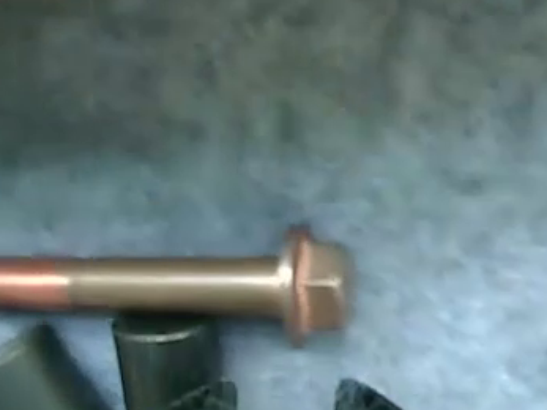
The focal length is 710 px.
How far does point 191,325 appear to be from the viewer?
0.12 meters

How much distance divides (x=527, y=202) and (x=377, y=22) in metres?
0.04

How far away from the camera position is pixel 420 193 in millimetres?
117

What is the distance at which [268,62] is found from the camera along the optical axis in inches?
4.56

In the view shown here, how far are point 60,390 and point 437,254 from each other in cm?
6.8

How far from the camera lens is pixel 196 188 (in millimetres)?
122

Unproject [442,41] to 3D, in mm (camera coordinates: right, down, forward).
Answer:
(26, -25, 111)

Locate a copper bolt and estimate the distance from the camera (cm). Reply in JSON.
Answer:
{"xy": [145, 283], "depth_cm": 11.9}

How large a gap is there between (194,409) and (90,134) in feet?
0.16

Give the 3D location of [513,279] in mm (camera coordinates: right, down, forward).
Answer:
(40, 13, 118)

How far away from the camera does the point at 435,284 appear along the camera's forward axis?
12.0 cm

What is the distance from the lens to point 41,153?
125 mm

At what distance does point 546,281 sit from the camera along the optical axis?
0.12m

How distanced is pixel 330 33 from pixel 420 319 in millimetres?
50

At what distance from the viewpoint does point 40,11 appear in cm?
11.9
